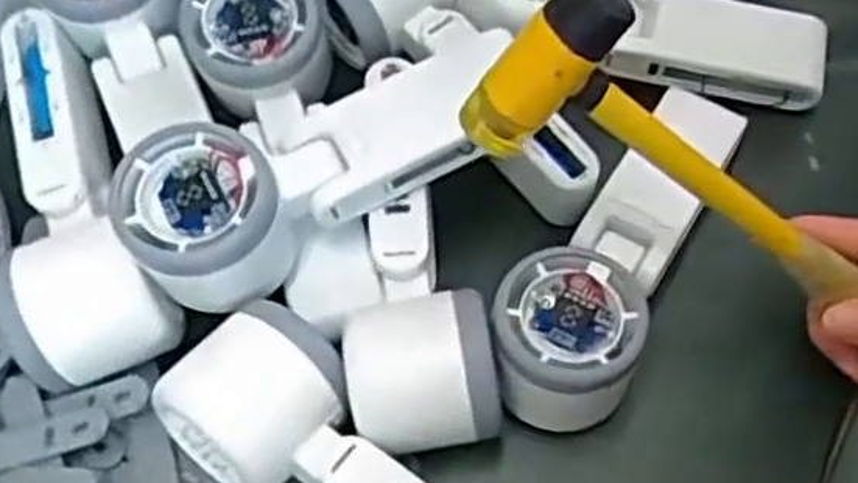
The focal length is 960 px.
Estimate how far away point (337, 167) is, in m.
0.350
